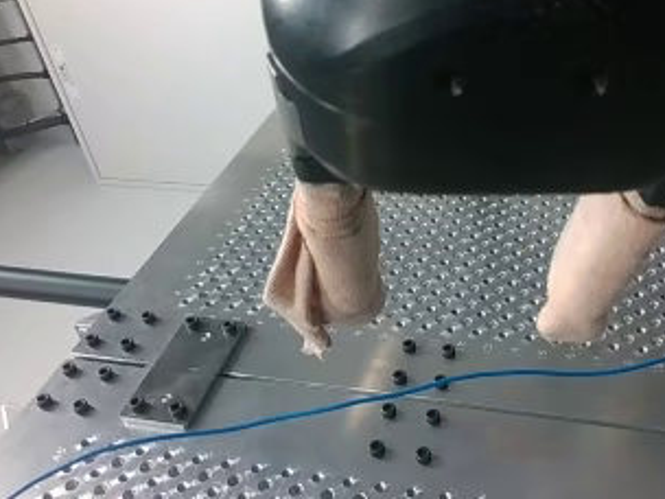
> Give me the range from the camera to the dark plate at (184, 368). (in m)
0.481 meters.
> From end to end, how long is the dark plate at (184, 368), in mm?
98 millimeters or so.
